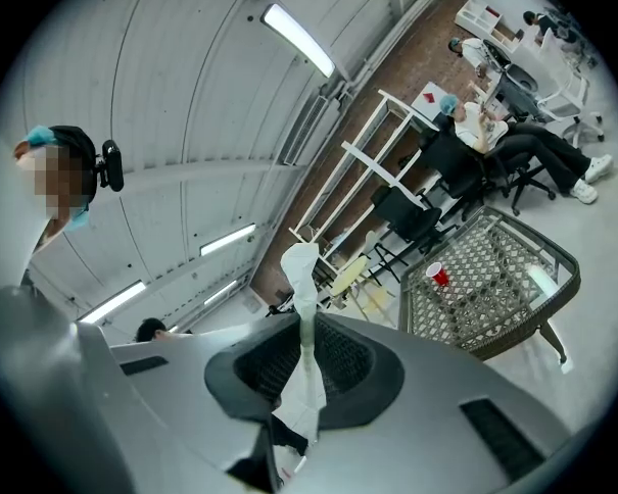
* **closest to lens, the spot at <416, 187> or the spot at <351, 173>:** the spot at <416, 187>
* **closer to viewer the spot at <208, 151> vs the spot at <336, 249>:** the spot at <208, 151>
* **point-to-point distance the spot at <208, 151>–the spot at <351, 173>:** 2.46 m
